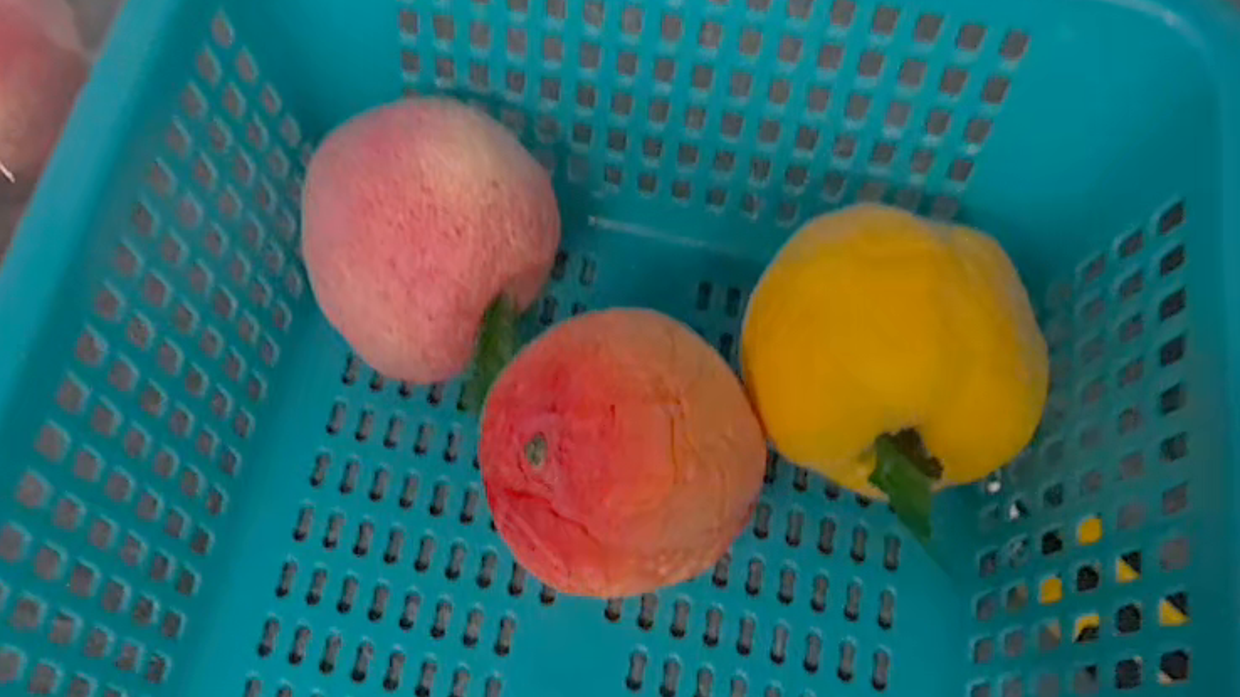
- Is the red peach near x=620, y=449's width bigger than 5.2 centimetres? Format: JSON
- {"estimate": true}
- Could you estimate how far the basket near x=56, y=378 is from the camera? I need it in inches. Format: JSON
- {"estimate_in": 9.6}
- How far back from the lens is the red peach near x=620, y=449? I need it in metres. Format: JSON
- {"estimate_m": 0.262}
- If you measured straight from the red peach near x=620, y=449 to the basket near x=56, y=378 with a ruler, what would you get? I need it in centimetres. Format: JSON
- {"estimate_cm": 12.6}
